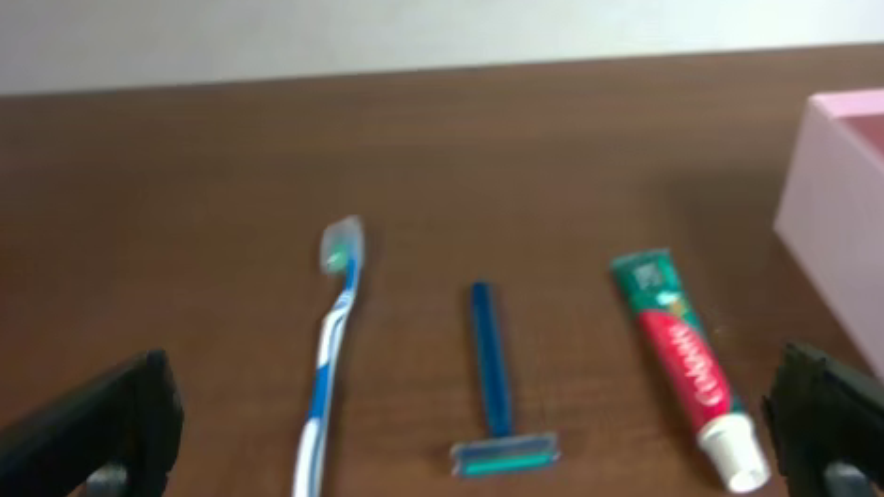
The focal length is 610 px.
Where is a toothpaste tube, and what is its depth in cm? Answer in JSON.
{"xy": [647, 275], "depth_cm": 34.0}
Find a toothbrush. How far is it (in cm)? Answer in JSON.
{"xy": [341, 247], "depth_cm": 38.3}
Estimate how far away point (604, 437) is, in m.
0.27
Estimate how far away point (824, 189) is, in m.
0.33
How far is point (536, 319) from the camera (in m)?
0.33
